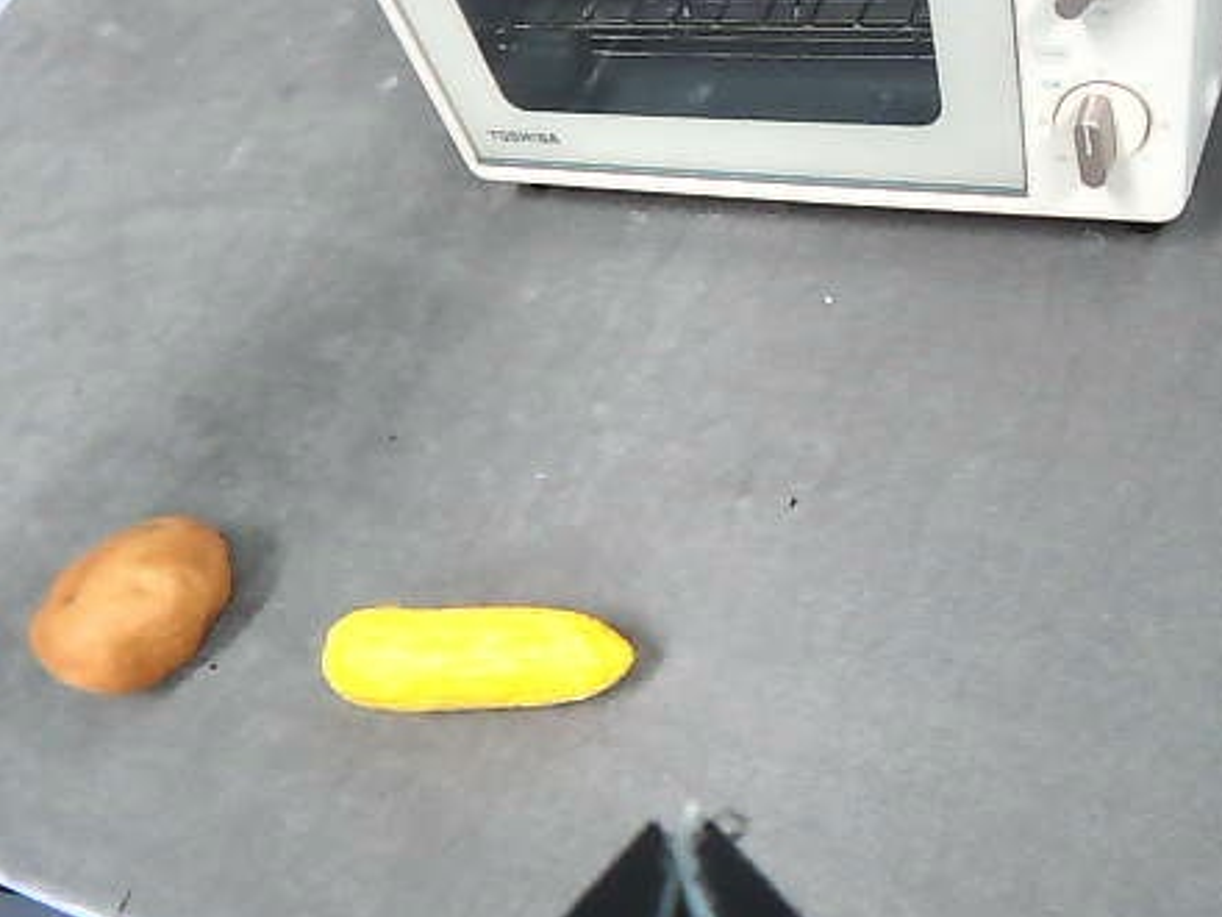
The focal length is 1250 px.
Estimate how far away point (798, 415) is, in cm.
56.6
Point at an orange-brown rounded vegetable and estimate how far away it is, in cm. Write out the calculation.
Position in the image: (129, 612)
Opposite edges: (92, 551), (182, 663)
Apparent size = sqrt((182 - 92)**2 + (663 - 551)**2) = 144 px
Actual size ~ 6.4 cm
Depth = focal length * actual size / apparent size = 1250 * 6.4 / 144 = 55.6 cm
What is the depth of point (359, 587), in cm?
58.5
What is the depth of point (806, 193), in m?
0.592
